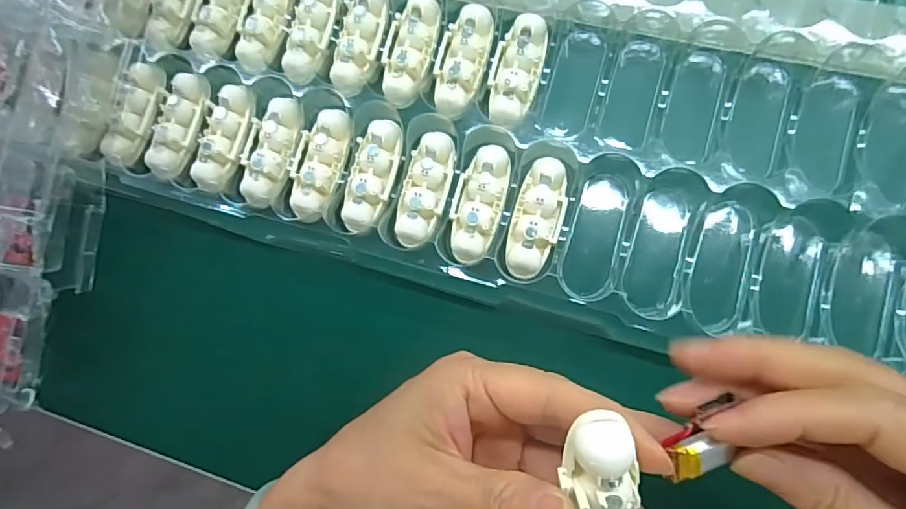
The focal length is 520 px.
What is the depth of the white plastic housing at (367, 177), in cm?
28.4
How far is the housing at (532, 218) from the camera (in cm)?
26.7
